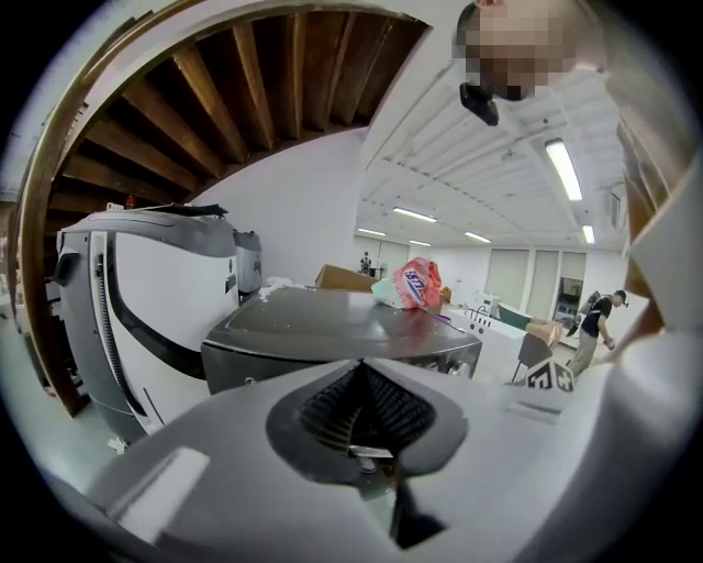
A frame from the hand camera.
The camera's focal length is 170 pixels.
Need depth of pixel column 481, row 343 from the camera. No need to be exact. About 33cm from the camera.
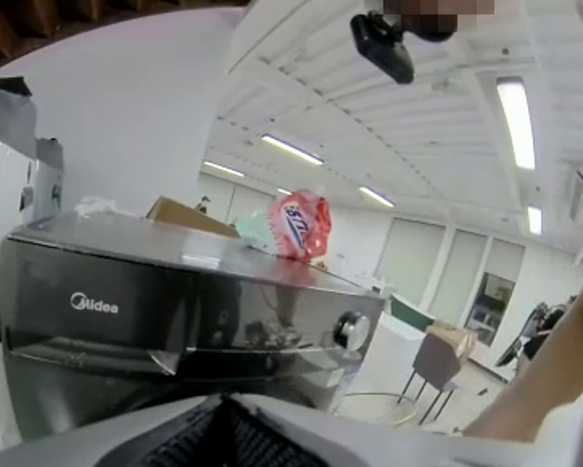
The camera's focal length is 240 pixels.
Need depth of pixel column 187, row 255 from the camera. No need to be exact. About 27cm from the camera.
